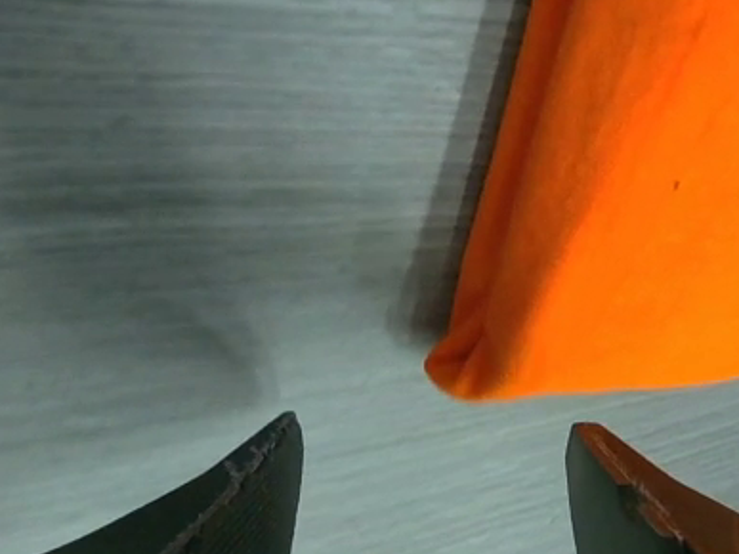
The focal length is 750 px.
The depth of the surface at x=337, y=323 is 15.7cm.
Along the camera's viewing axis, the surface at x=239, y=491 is 10.3cm out.
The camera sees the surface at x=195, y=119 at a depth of 12.5cm.
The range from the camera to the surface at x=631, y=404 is 22.1cm.
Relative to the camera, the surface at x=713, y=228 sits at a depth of 16.8cm.
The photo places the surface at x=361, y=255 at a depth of 15.2cm.
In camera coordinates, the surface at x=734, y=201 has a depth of 16.6cm.
